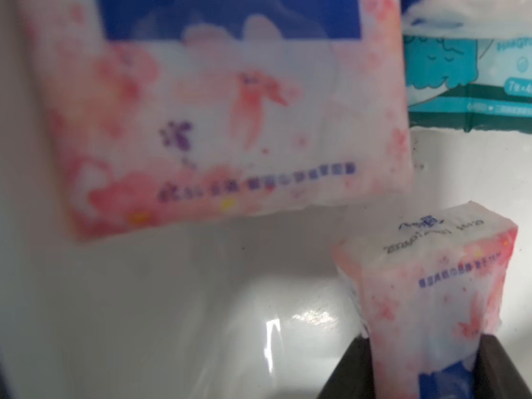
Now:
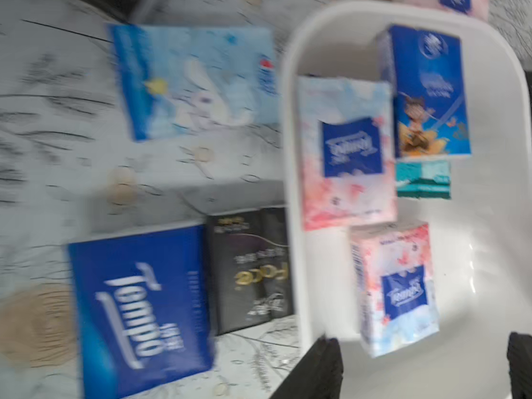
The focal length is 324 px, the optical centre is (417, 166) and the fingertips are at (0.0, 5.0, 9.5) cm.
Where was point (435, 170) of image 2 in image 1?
[509, 67]
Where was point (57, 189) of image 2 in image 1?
out of view
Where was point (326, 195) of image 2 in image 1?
[135, 114]
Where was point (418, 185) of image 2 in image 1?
[467, 99]
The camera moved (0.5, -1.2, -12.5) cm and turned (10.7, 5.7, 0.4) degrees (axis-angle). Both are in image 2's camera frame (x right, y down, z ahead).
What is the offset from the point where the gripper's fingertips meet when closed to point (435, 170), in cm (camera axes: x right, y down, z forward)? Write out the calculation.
Match in image 1: (509, 67)
Lens distortion: small, but non-square pixels can throw off triangulation
Estimated depth ≈ 22.9 cm
Right of the camera = (x − centre x) × depth / focal length = (435 − 417) × 22.9 / 324 = 1.3 cm
Down from the camera = (y − centre y) × depth / focal length = (170 − 166) × 22.9 / 324 = 0.3 cm
From the fingertips = (right, down, depth) − fingertips = (1.3, 0.3, 22.9) − (0.0, 5.0, 9.5) = (1.3, -4.7, 13.4) cm
Would closing now pinch that exact spot? no
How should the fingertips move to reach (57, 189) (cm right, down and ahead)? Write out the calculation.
Match in image 1: out of view, so can't triangulate
Estimated depth ≈ 16.2 cm
Right of the camera = (x − centre x) × depth / focal length = (57 − 417) × 16.2 / 324 = -18.0 cm
Down from the camera = (y − centre y) × depth / focal length = (189 − 166) × 16.2 / 324 = 1.1 cm
From the fingertips = (right, down, depth) − fingertips = (-18.0, 1.1, 16.2) − (0.0, 5.0, 9.5) = (-18.0, -3.9, 6.7) cm
Would closing now pinch that exact spot? no
